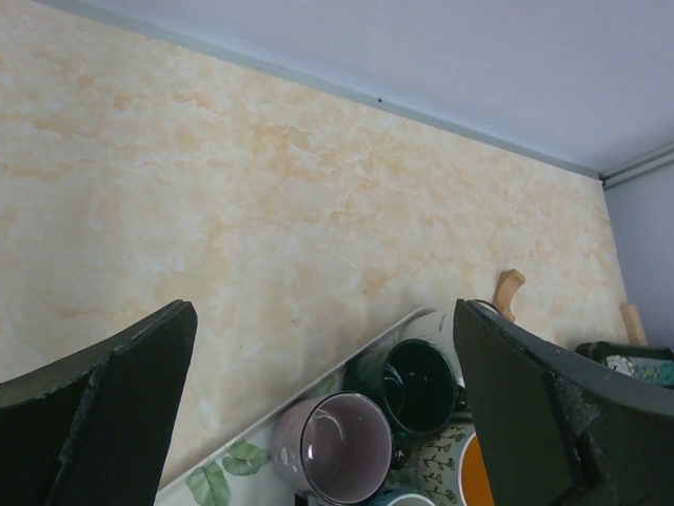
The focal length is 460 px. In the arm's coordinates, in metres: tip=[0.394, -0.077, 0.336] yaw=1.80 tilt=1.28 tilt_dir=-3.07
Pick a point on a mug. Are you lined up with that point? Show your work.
Mug: pixel (333, 440)
Spot straight below the gripper: (162, 388)
Gap right in the image: about 0.170 m
Gap up in the image: about -0.043 m
Image right, in the arm's axes = (cos(yaw), sin(yaw)) = (cos(1.80), sin(1.80)) = (-0.227, 0.974)
Image up, in the arm's axes = (-sin(yaw), cos(yaw)) = (-0.974, -0.227)
Move = gap right * image right + gap up * image up = 0.170 * (-0.227, 0.974) + (-0.043) * (-0.974, -0.227) = (0.003, 0.175) m
Goal = tip + move = (0.394, -0.077) + (0.003, 0.175) = (0.397, 0.098) m
Distance to move = sqrt(0.003^2 + 0.175^2) = 0.175 m
Lined up (within 0.02 m)? 0.175 >= 0.02, so no
